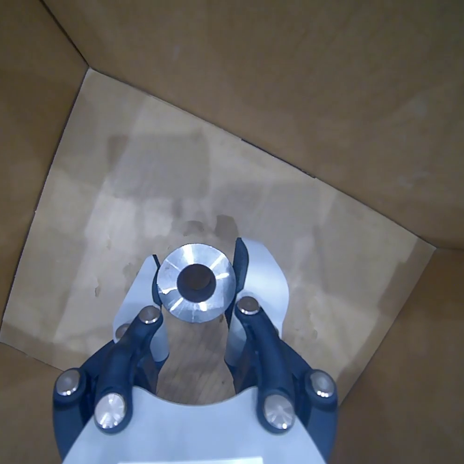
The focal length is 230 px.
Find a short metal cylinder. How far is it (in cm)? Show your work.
Location: (195, 283)
Opposite edges: (157, 283), (235, 283)
Apparent span = 235 - 157 = 78 px
Actual span: about 3.6 cm
Distance from the camera = focal length * actual span / apparent span = 230 * 3.6 / 78 = 10.6 cm
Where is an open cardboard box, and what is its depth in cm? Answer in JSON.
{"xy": [239, 71], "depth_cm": 9.3}
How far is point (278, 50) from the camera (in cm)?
7.5
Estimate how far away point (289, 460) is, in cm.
5.6
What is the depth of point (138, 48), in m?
0.107
